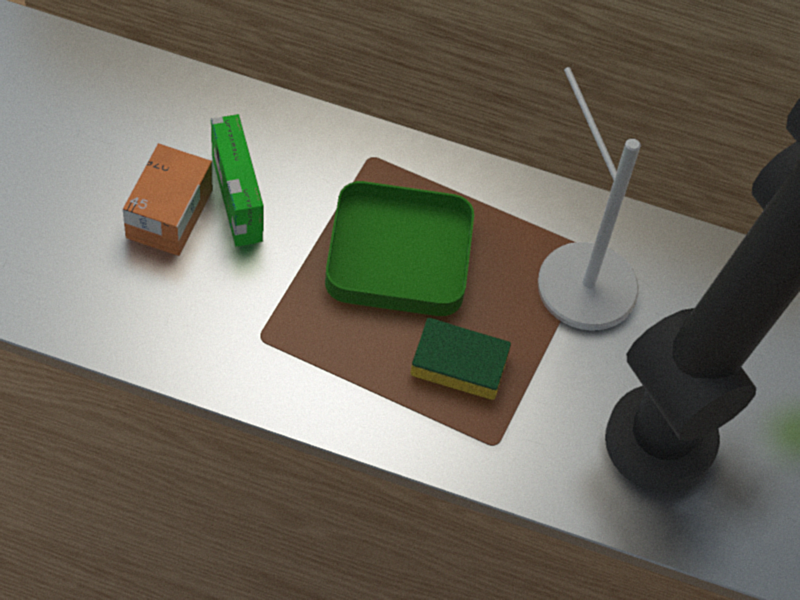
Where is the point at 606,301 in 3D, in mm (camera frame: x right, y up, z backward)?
(275, -2, -2266)

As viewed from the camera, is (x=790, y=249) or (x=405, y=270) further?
(x=405, y=270)

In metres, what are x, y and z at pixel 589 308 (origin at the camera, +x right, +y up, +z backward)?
(0.251, -0.011, -2.258)

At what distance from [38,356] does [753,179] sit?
1161 mm

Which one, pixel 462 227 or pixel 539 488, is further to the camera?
pixel 462 227

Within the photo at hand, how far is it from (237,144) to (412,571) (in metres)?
0.834

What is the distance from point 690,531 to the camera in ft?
6.942

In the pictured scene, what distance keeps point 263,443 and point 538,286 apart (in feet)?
2.449

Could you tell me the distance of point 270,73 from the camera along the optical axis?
2.860 meters

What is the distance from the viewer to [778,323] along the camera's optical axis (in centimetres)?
228.9

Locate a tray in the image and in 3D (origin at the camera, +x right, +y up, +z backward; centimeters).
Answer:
(400, 248), at (0.1, 7.0, -229.9)

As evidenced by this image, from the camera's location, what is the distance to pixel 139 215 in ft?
7.287

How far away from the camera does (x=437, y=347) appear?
2188mm

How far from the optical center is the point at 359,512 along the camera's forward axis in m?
2.792

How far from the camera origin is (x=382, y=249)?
2.296m

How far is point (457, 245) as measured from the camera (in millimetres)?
2309

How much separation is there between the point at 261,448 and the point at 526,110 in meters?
0.710

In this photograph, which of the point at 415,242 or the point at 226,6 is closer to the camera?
the point at 415,242
